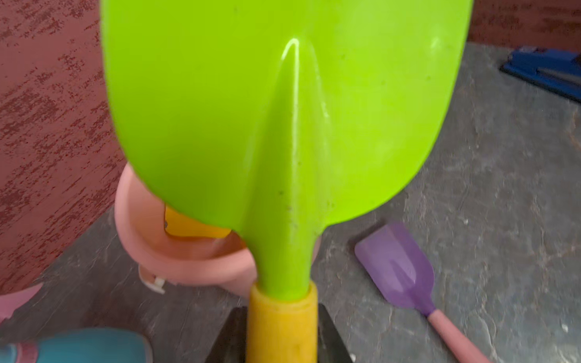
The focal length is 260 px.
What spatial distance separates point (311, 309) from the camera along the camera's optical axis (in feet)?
0.217

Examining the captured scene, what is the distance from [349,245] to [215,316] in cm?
19.9

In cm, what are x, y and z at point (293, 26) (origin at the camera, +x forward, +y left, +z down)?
(5.9, -0.1, -3.3)

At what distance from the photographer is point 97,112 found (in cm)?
43.4

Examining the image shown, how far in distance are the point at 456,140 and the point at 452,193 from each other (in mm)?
97

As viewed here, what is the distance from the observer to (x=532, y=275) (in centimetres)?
32.0

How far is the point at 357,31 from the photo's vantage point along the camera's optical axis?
0.066 meters

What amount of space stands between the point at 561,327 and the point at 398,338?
0.160m

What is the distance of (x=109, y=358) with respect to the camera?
0.277 m

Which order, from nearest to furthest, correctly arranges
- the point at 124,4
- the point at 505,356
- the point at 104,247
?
1. the point at 124,4
2. the point at 505,356
3. the point at 104,247

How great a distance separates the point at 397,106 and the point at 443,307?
1.039ft

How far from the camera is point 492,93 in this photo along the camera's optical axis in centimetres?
47.2

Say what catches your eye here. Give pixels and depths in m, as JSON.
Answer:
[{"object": "blue stapler", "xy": [563, 75], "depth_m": 0.433}, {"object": "green trowel", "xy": [287, 78], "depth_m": 0.060}]

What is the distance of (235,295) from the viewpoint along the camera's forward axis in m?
0.363

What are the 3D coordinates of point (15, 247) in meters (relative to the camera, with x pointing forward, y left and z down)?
(0.418, 0.454, 0.102)

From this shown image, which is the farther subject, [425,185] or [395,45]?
[425,185]

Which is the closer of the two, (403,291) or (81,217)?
(403,291)

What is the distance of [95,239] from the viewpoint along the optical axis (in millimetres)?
455
